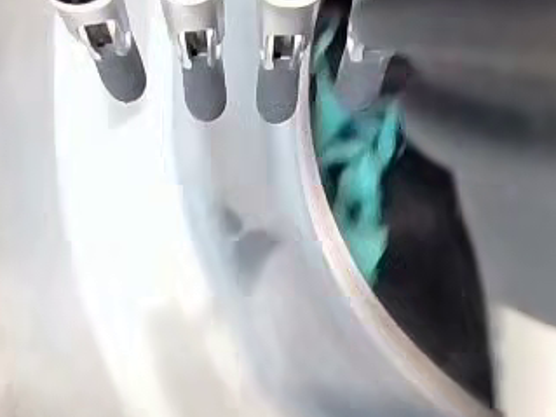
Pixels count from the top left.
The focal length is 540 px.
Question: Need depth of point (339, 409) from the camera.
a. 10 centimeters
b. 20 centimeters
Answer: b. 20 centimeters

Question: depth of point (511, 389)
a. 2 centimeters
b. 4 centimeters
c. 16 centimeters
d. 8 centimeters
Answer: d. 8 centimeters

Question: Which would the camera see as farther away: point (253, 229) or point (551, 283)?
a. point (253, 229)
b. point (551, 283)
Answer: a. point (253, 229)

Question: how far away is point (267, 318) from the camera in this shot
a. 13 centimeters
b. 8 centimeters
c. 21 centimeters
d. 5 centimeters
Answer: c. 21 centimeters

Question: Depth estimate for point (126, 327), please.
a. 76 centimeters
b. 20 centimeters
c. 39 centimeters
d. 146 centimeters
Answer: b. 20 centimeters

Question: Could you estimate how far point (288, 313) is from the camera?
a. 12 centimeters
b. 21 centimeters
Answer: b. 21 centimeters

